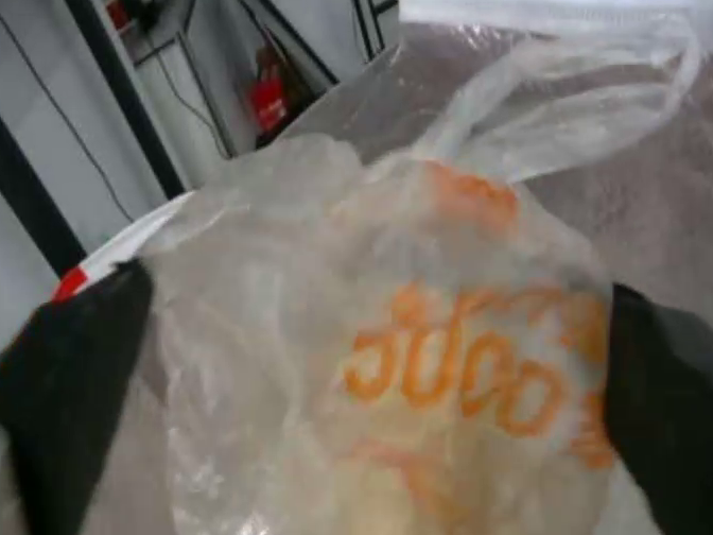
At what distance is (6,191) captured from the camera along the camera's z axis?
706 mm

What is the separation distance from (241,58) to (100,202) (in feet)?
5.613

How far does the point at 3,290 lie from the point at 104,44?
0.555 m

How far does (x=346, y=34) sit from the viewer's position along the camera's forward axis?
2780mm

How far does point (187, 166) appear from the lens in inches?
67.81

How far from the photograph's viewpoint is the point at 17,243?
819mm

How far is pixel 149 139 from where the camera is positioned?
1.290 meters

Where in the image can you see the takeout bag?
[434,362]

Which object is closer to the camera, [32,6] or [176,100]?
[32,6]

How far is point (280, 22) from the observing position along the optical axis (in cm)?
270.8

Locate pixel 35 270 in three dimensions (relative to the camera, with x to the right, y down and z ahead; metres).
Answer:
(-0.552, 0.003, 0.847)

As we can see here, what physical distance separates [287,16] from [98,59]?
1683 millimetres

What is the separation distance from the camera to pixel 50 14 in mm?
1049

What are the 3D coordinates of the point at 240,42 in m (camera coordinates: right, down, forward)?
(-0.616, -0.884, 2.709)

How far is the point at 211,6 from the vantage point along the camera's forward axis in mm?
2254

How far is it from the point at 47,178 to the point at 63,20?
337 millimetres

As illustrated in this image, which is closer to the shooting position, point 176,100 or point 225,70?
point 176,100
